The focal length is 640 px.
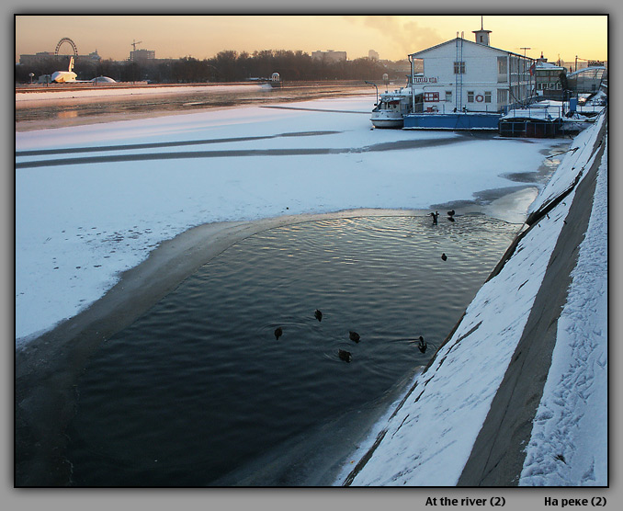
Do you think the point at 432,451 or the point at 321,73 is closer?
the point at 432,451

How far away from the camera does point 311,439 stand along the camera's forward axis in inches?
283

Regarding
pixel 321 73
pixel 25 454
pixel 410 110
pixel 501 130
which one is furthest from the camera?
pixel 410 110

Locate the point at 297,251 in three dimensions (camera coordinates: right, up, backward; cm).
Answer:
(-32, 9, -1426)

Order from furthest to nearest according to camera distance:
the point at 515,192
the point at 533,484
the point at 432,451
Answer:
the point at 515,192
the point at 432,451
the point at 533,484

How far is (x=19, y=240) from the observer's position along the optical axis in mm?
14508

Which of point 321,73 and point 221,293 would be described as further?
point 321,73

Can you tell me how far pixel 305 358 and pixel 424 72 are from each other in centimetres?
3850

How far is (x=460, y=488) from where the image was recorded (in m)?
4.61

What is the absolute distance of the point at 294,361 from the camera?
905 centimetres

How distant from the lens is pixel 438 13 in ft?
19.8

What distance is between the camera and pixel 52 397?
322 inches

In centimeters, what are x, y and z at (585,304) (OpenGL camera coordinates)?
(241, -43, -563)

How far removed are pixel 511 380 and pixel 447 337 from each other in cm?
377

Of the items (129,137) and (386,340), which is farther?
(129,137)

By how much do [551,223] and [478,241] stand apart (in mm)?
3910

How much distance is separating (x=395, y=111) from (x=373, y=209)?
91.1ft

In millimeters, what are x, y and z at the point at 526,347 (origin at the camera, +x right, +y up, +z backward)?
(1927, -830, -5758)

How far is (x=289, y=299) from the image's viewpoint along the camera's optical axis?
11.4 meters

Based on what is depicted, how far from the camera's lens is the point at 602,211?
7281mm

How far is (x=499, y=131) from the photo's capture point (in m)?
37.8

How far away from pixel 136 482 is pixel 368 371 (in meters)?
3.45

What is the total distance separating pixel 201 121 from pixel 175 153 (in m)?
17.8
